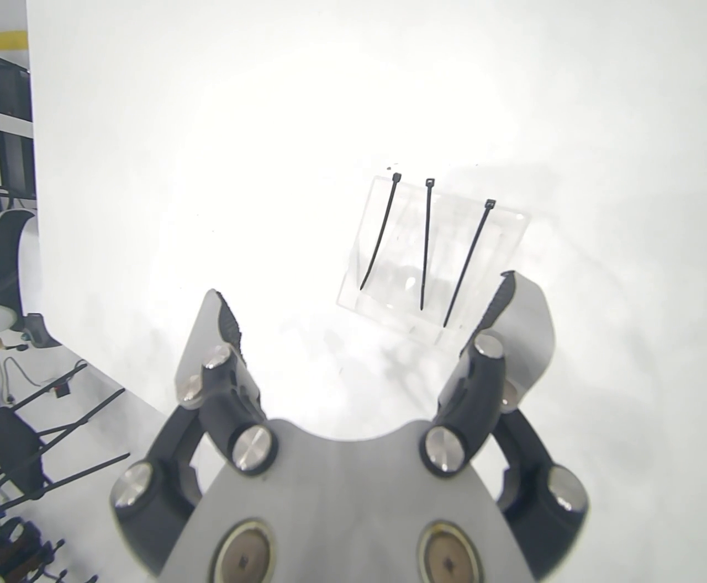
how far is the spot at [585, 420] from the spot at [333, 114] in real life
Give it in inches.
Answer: 11.4 inches.
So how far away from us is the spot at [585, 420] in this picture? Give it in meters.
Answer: 0.170 meters.
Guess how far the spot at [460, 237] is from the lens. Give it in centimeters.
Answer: 18.0 centimeters.
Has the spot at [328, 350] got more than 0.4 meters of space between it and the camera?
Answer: No.
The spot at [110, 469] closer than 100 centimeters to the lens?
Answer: No.
